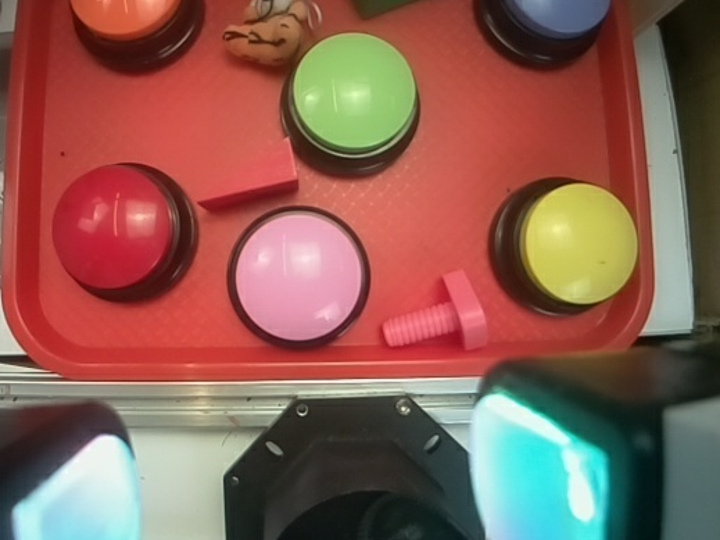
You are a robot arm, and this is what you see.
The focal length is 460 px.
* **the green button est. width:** 7.1 cm
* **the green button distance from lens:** 25.8 cm
